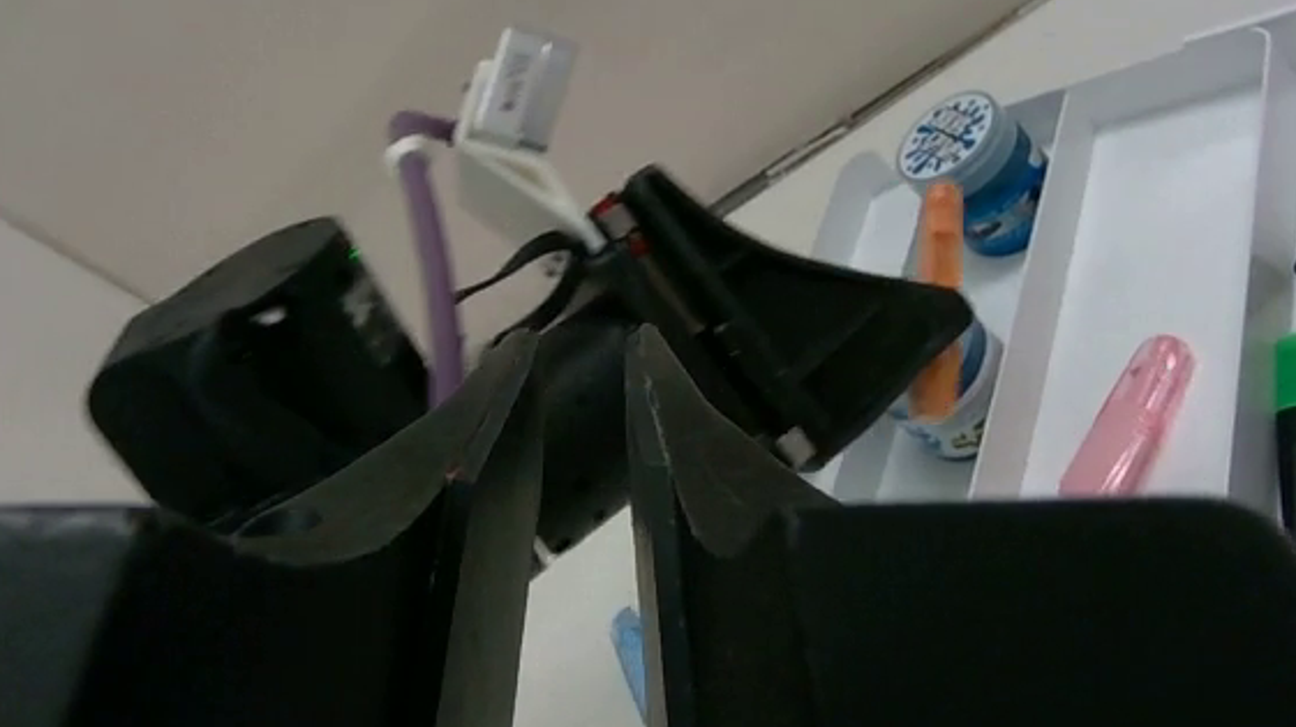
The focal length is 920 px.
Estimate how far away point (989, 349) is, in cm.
41.6
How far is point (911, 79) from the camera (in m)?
0.718
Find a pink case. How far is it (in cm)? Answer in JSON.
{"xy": [1112, 462], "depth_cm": 36.8}
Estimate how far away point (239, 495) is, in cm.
22.1
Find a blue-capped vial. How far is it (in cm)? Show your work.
Location: (969, 141)
Edge pixels: (927, 115), (1031, 223)
Size in the image = √((1031 - 927)² + (223 - 115)²) = 150 px
Actual size ≈ 8.0 cm
Depth = focal length · actual size / size in the image = 920 · 8.0 / 150 = 49.1 cm
